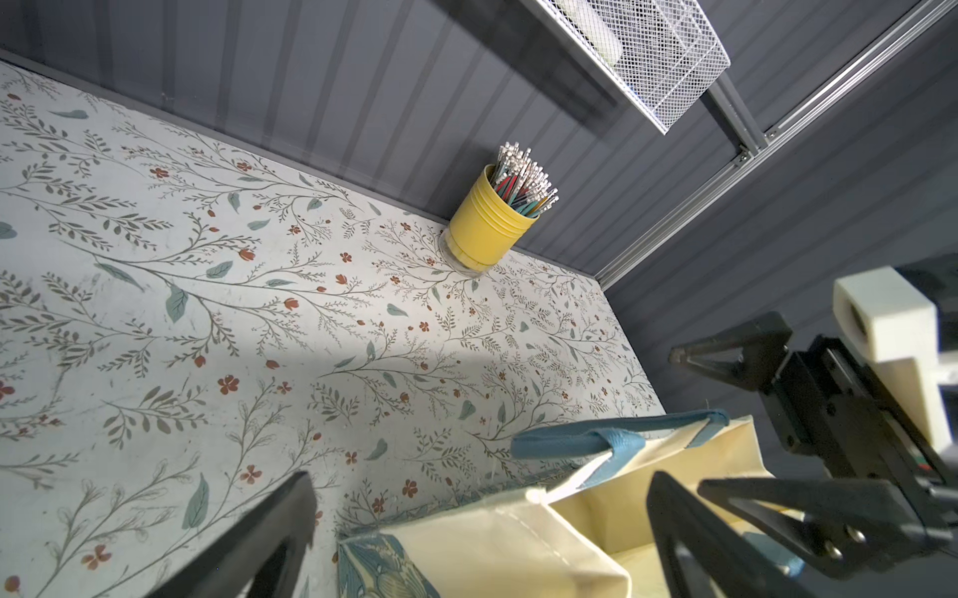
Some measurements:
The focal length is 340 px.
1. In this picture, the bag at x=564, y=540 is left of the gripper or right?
That's right.
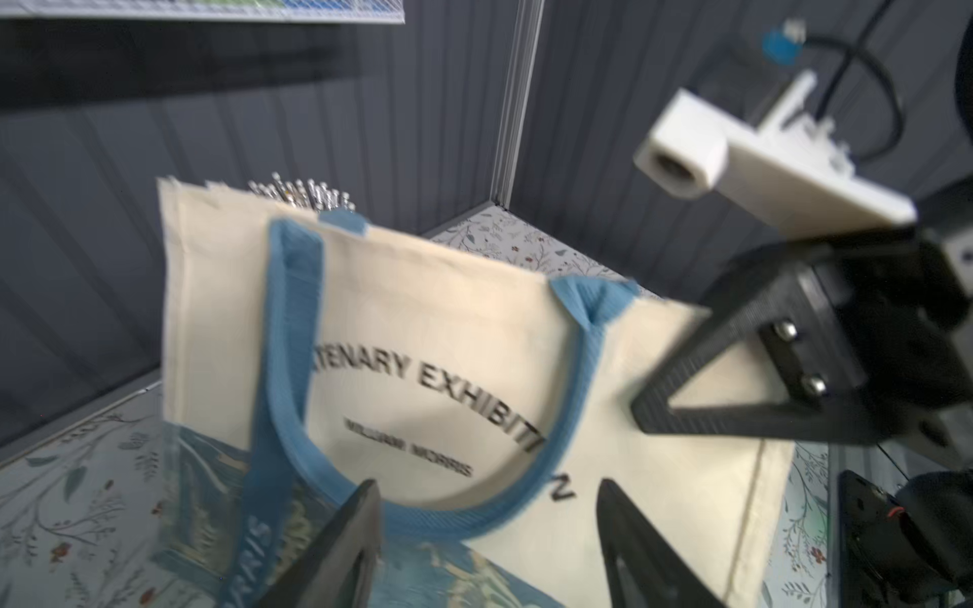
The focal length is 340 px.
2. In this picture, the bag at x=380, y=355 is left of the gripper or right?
That's left.
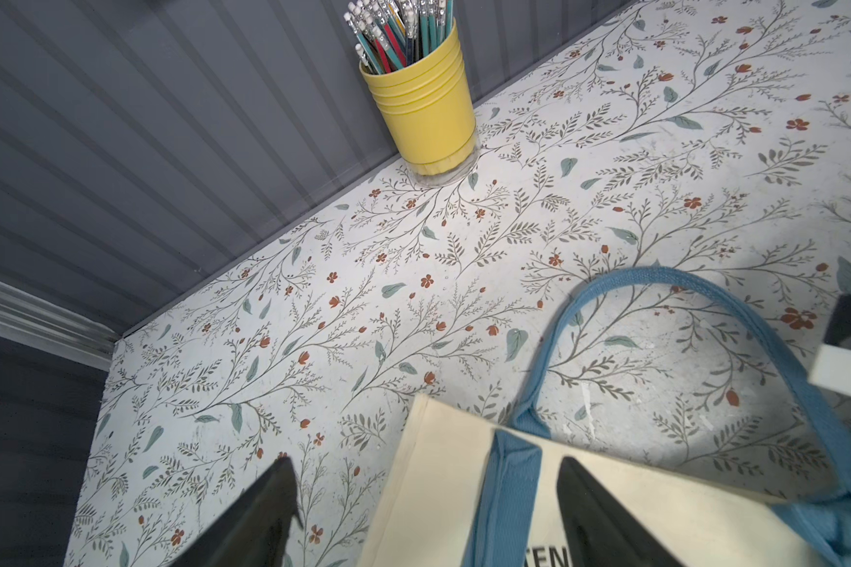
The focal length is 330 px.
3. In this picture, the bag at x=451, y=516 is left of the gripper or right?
That's right.
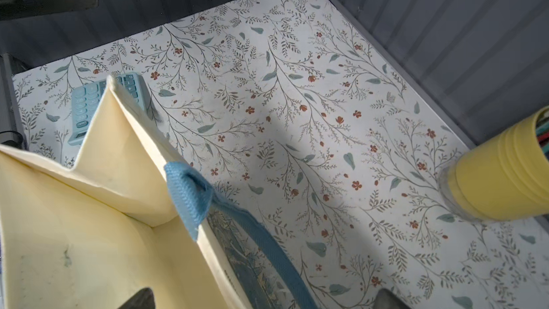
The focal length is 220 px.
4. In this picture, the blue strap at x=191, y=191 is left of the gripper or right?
That's left.
